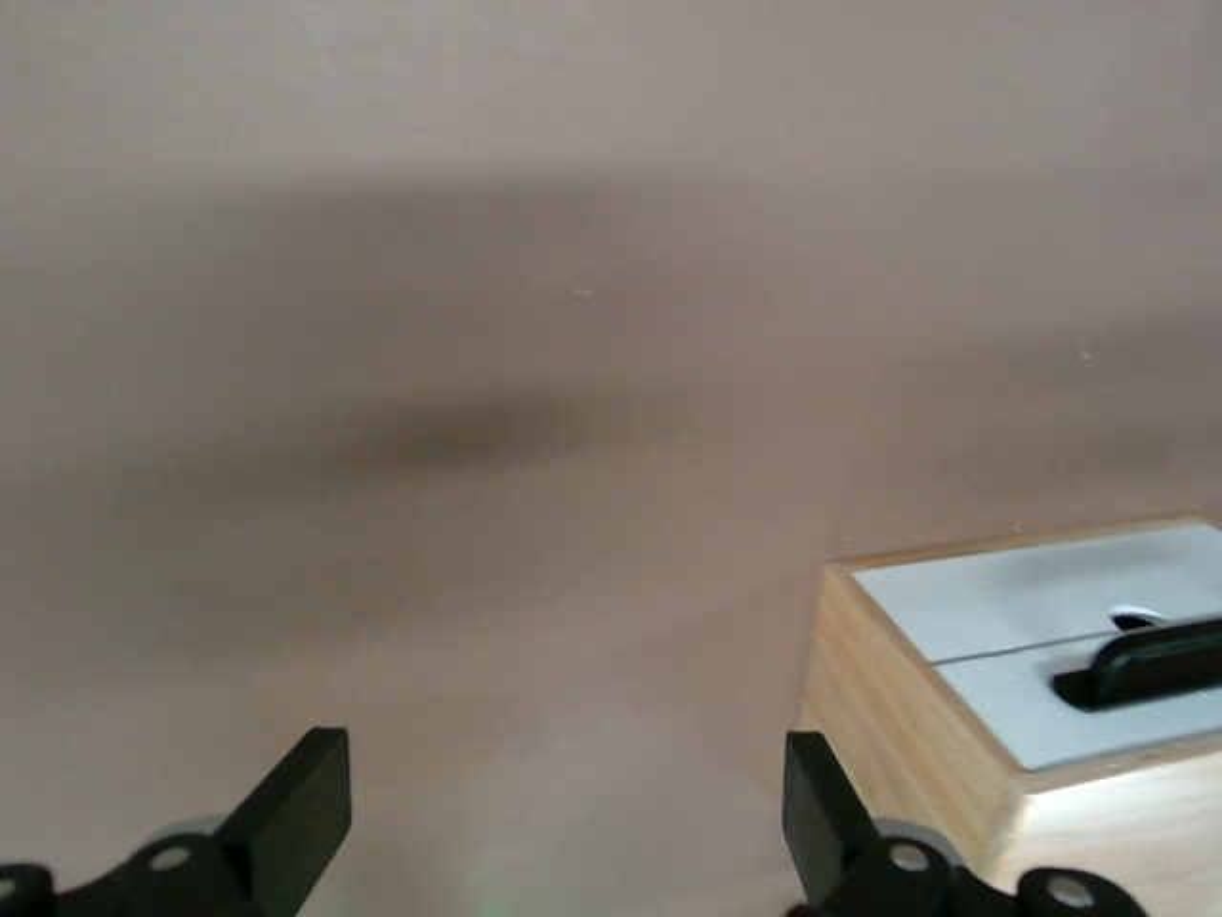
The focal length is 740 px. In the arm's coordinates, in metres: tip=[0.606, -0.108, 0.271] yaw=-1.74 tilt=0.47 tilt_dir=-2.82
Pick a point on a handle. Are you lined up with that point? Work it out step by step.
Handle: pixel (1154, 658)
Where the gripper would land: (476, 346)
Offset right in the picture ~ 0.338 m
Offset up in the picture ~ -0.158 m
Picture right, in the arm's axes = (cos(yaw), sin(yaw)) = (cos(-1.74), sin(-1.74)) = (-0.168, -0.986)
Picture up, in the arm's axes = (-sin(yaw), cos(yaw)) = (0.986, -0.168)
Move = offset right * picture right + offset up * picture up = 0.338 * (-0.168, -0.986) + (-0.158) * (0.986, -0.168) = (-0.213, -0.307) m
Target = tip + move = (0.606, -0.108) + (-0.213, -0.307) = (0.393, -0.415) m
Distance to move = sqrt((-0.213)**2 + (-0.307)**2) = 0.374 m
Lined up (within 0.02 m)? 0.374 >= 0.02, so no
